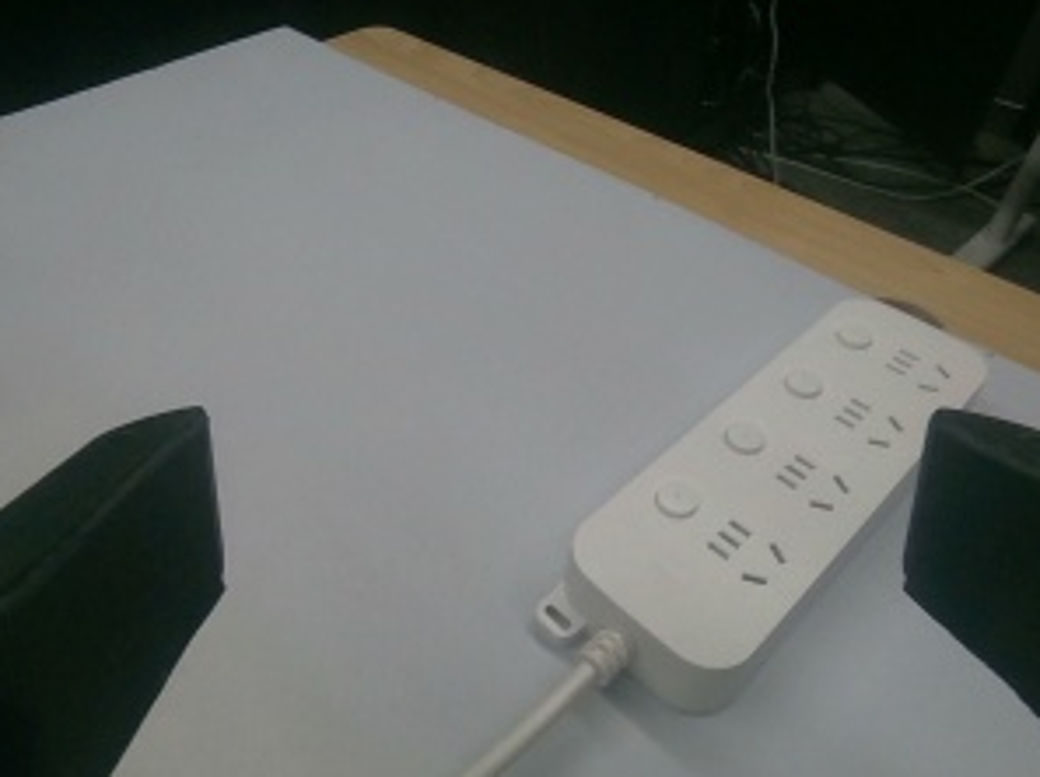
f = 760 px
### Find the true width of the power strip. I need it in cm.
6.6cm

